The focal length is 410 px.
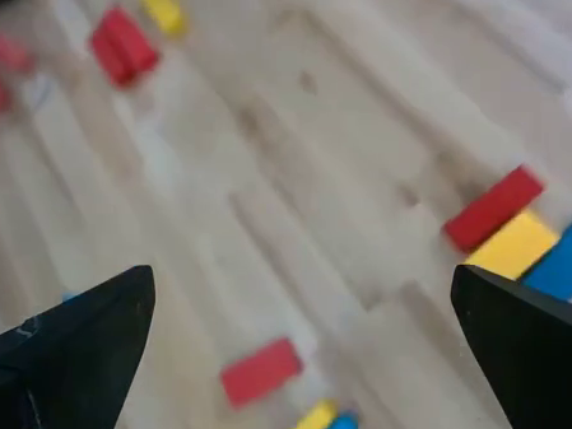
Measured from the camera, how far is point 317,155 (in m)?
0.368

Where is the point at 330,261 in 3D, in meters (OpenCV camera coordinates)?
(0.036, 0.039, 0.342)

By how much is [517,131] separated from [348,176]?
0.138 metres

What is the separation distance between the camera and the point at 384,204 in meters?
0.344

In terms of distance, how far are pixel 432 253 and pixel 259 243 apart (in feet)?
0.466

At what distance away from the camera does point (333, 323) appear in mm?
330

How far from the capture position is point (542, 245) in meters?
0.282

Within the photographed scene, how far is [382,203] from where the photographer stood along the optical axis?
344 mm

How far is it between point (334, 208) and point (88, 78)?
1.045 feet

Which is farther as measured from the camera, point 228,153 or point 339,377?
point 228,153

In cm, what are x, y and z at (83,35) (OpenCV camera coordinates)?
(-23.7, -21.1, 47.6)

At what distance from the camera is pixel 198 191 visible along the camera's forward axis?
38.8cm

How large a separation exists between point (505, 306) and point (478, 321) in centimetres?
1.1

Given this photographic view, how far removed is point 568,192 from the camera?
313mm

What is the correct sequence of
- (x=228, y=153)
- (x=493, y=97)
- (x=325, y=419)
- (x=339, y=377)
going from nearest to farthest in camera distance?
(x=325, y=419)
(x=339, y=377)
(x=493, y=97)
(x=228, y=153)

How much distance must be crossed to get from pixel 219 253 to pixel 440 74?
248mm

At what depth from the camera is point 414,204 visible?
0.338m

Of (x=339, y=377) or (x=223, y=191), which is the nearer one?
(x=339, y=377)

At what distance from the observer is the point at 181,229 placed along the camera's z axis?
382 millimetres

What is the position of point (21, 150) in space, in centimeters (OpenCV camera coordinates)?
(-29.8, -7.2, 45.4)

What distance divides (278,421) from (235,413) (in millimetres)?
36

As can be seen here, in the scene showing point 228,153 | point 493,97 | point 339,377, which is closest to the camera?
point 339,377

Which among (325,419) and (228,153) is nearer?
(325,419)
